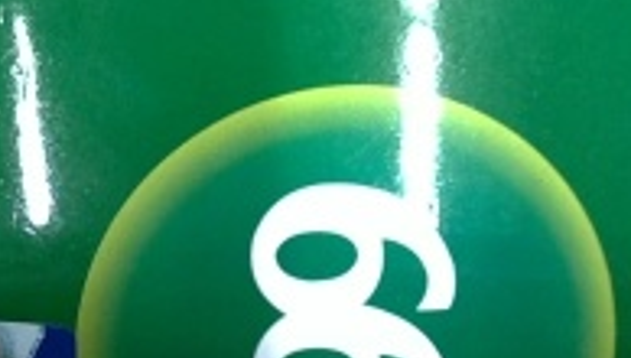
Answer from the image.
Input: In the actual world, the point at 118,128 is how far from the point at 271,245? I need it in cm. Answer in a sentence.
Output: The actual distance between the point at 118,128 and the point at 271,245 is close to 1.8 cm.
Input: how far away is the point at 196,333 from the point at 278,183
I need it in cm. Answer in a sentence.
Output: A string stretched from the point at 278,183 to the point at 196,333 would measure 1.6 cm.
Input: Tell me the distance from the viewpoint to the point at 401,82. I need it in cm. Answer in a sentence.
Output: The point at 401,82 lies at roughly 6.5 cm from the camera.
